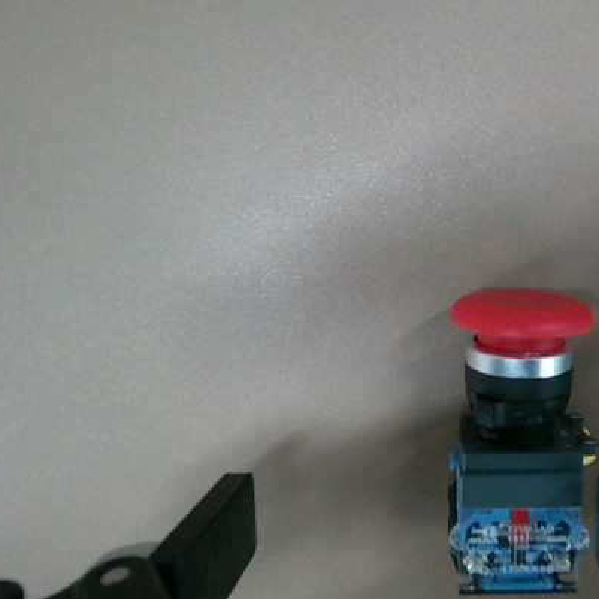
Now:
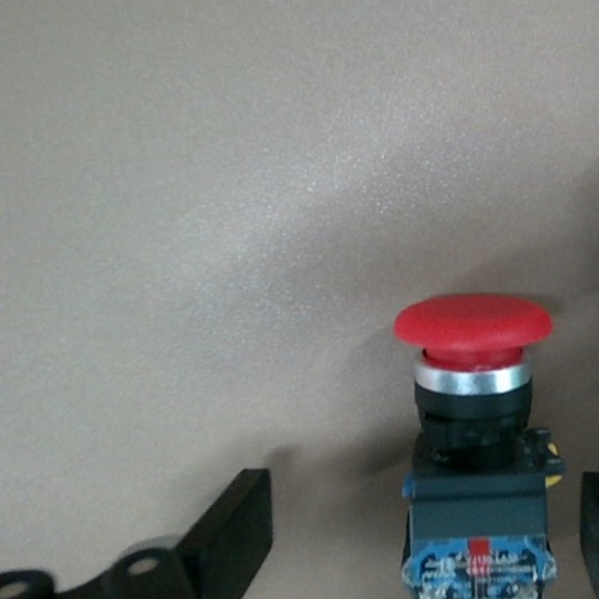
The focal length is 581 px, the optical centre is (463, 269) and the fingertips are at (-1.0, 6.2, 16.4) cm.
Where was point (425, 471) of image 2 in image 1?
[473, 446]
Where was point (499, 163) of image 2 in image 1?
[545, 169]
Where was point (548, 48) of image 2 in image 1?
[595, 66]
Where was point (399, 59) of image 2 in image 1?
[458, 69]
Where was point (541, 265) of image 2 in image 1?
[580, 264]
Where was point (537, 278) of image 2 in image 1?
[575, 276]
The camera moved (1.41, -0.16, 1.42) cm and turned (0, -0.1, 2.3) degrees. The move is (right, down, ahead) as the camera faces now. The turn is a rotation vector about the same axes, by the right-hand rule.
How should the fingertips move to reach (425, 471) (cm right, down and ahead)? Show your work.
Match in image 1: (473, 446)
Lens distortion: small
Corrected for the turn = (473, 446) rotated by (0, 0.1, -2.3) degrees = (481, 445)
Disparity in x = 481 - 425 = 56 px
Pixels from centre = 481 - 463 = 18 px
Depth = (focal length · move right - pixels from centre · move ahead) / disparity = (581 · 1.41 - 18 · 1.42) / 56 = (819.21 - 25.56) / 56 = 793.65 / 56 = 14.2 cm
Right of the camera = (x - centre x) · depth / focal length = (425 - 463) · 14.2 / 581 = -0.9 cm
Down from the camera = (y - centre y) · depth / focal length = (471 - 269) · 14.2 / 581 = 4.9 cm
Offset = (right, down, depth) - fingertips = (-0.9, 4.9, 14.2) - (-1.0, 6.2, 16.4) = (0.1, -1.3, -2.2) cm
Would the fingertips close on that exact spot? maybe
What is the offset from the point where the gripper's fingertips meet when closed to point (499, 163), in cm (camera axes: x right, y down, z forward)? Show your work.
Match in image 1: (545, 169)
Lens distortion: small
Corrected for the turn = (545, 169) rotated by (0, 0.1, -2.3) degrees = (542, 166)
Disparity in x = 542 - 499 = 43 px
Pixels from centre = 542 - 463 = 79 px
Depth = (focal length · move right - pixels from centre · move ahead) / disparity = (581 · 1.41 - 79 · 1.42) / 43 = (819.21 - 112.18) / 43 = 707.03 / 43 = 16.4 cm
Right of the camera = (x - centre x) · depth / focal length = (499 - 463) · 16.4 / 581 = 1.0 cm
Down from the camera = (y - centre y) · depth / focal length = (163 - 269) · 16.4 / 581 = -3.0 cm
Offset = (right, down, depth) - fingertips = (1.0, -3.0, 16.4) - (-1.0, 6.2, 16.4) = (2.0, -9.2, 0.0) cm
Would the fingertips close on that exact spot? no
